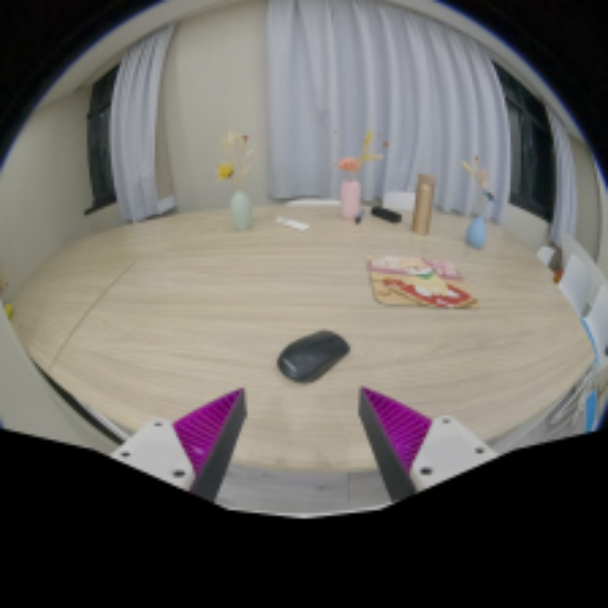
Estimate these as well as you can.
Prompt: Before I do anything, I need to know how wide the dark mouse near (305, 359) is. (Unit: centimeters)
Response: Approximately 5.6 cm.

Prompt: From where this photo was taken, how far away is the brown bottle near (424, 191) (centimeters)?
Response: The camera is 63.8 cm from the brown bottle near (424, 191).

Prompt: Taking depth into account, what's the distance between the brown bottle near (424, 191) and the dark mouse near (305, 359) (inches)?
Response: I get 26.5 in.

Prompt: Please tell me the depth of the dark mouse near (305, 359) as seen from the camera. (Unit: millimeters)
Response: The dark mouse near (305, 359) sits about 308 mm away.

